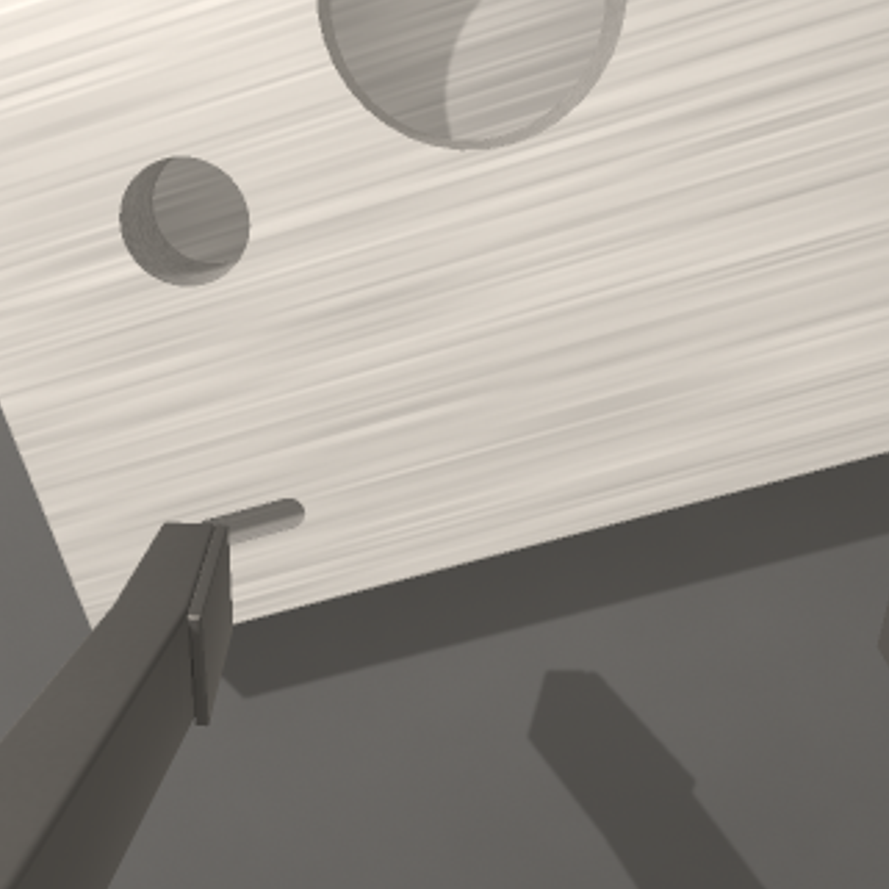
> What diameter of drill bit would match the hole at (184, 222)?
2 cm
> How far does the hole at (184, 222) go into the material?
2 cm
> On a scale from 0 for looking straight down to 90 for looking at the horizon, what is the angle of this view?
20 deg
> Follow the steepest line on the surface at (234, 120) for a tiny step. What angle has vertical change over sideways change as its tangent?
0 deg
